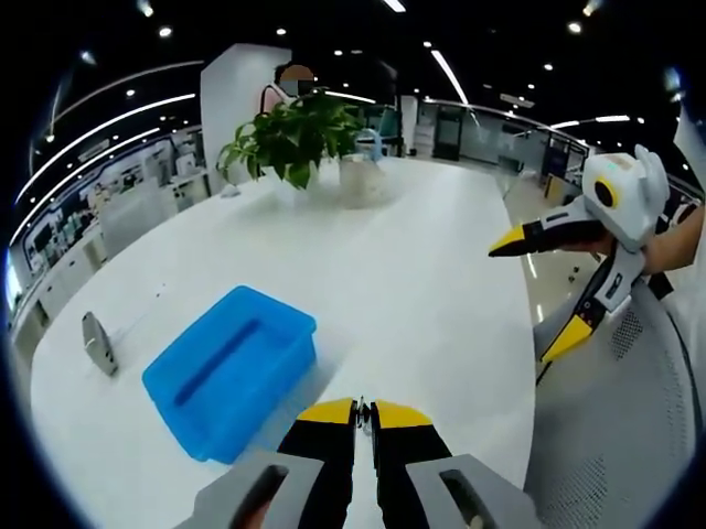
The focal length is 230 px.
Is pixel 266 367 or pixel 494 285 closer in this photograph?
pixel 266 367

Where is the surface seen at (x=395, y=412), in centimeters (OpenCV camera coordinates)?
(1.3, 5.5, 9.1)

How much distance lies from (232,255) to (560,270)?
9.352 feet

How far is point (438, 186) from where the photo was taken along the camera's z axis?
79.9cm

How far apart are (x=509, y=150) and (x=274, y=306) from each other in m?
6.377

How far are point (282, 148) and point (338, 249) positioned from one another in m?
0.312

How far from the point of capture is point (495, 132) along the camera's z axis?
4.122m

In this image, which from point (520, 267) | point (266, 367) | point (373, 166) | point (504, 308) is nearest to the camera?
point (266, 367)

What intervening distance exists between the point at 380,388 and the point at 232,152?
611 mm

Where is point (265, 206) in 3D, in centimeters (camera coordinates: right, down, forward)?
(-30.5, -24.5, 63.0)

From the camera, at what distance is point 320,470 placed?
0.050 meters

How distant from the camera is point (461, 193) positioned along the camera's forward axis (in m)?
0.753

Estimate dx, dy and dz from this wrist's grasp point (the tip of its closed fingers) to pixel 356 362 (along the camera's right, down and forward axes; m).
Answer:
(-0.013, 0.021, 0.122)

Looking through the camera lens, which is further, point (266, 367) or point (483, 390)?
point (266, 367)

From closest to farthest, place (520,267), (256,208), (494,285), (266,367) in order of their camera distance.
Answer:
(266,367) → (494,285) → (520,267) → (256,208)

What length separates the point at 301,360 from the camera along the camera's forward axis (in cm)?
21.2

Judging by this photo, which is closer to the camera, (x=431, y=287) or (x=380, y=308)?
(x=380, y=308)

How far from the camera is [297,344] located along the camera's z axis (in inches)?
7.69

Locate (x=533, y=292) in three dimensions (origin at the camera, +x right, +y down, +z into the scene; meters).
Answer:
(1.449, 0.047, 1.637)

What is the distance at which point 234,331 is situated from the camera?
24.8 centimetres

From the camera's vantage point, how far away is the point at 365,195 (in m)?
0.580

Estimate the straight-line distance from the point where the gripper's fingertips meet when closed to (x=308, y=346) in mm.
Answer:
114

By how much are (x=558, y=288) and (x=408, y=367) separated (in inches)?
91.25

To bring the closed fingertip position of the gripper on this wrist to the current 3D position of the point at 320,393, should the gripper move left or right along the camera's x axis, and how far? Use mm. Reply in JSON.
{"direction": "left", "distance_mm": 48}

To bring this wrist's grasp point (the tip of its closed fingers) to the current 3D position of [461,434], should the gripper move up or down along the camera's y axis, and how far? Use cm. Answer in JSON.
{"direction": "down", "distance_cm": 7.7}

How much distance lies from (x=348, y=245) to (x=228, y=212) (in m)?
0.475

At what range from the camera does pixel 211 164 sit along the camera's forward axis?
248.9 centimetres
